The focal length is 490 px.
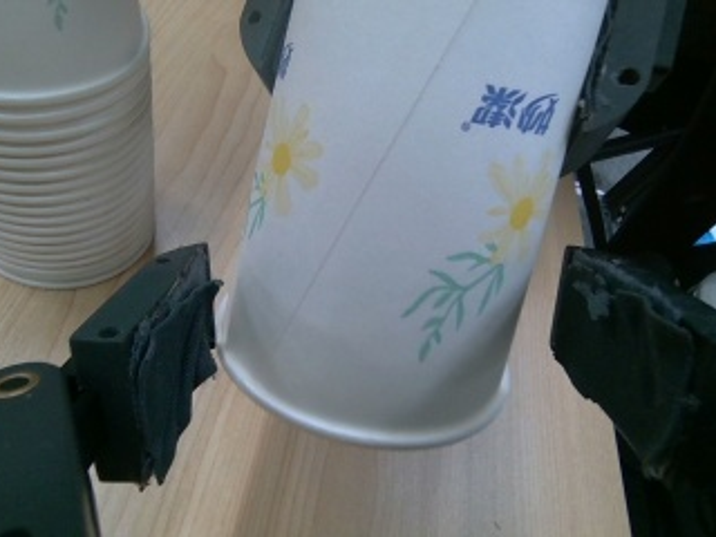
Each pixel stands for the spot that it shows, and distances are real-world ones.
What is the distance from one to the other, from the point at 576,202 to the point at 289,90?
30.0 cm

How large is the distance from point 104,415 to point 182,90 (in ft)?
0.820

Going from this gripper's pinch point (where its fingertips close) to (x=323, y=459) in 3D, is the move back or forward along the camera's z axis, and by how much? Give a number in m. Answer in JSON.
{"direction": "forward", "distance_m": 0.072}

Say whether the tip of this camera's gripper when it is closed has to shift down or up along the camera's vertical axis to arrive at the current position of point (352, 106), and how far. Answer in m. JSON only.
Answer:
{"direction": "up", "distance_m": 0.028}

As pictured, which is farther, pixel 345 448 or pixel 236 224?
pixel 236 224

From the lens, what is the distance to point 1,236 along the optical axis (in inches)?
6.34

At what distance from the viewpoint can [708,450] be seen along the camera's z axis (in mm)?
65

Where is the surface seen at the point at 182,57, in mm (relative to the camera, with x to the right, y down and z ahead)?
(-108, -129, 289)

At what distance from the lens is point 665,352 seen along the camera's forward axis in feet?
0.219

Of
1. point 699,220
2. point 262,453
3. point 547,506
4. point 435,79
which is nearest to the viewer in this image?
point 435,79

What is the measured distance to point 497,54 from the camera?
0.061 metres

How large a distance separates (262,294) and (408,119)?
0.036m

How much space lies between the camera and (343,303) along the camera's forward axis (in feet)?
0.237

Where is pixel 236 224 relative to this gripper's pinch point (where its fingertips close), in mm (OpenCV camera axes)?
(-64, -28, 120)

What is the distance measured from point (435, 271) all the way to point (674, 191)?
408 millimetres

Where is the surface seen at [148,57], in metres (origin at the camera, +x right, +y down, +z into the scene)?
(-0.064, -0.065, 0.145)

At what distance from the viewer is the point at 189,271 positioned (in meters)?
0.085

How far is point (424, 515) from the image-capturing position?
18.5 centimetres

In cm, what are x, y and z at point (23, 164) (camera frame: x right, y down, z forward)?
(-9.7, -3.0, 13.5)

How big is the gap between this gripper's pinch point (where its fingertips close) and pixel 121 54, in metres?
0.098

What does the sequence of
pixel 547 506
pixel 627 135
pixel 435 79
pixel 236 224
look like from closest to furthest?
pixel 435 79 < pixel 547 506 < pixel 236 224 < pixel 627 135

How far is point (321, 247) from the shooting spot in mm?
71

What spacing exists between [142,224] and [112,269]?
0.022 meters

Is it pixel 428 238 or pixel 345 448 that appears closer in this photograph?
pixel 428 238

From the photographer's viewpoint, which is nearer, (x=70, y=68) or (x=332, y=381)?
(x=332, y=381)

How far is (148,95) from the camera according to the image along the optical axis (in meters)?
0.154

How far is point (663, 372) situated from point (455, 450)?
0.492 feet
